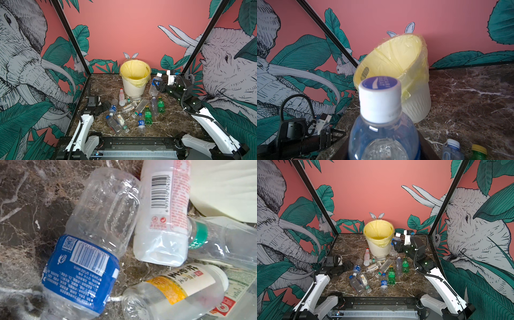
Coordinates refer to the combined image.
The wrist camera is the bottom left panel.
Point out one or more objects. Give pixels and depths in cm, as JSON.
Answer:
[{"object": "blue-label bottle", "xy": [83, 271], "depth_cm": 15.4}]

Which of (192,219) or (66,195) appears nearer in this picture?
(66,195)

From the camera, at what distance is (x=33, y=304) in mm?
184

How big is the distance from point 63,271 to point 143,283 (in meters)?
0.120

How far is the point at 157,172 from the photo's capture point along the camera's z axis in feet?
0.756

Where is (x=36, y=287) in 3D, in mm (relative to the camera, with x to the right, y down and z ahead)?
(-94, 47, 184)

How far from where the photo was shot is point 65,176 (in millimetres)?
196

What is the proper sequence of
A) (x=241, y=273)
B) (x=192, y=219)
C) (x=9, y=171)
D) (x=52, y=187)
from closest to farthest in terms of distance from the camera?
(x=9, y=171) → (x=52, y=187) → (x=192, y=219) → (x=241, y=273)

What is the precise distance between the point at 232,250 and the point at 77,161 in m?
0.228

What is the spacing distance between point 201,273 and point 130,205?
0.497 feet

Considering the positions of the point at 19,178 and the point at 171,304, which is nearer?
the point at 19,178

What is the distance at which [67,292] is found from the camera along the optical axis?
0.487 feet

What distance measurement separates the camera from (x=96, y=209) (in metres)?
0.168

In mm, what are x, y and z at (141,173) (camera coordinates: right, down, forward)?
(14, -78, 251)

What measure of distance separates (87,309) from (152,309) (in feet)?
0.296

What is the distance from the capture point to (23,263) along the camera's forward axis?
17.3 cm

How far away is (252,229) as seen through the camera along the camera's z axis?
334 millimetres

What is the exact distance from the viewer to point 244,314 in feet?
1.081
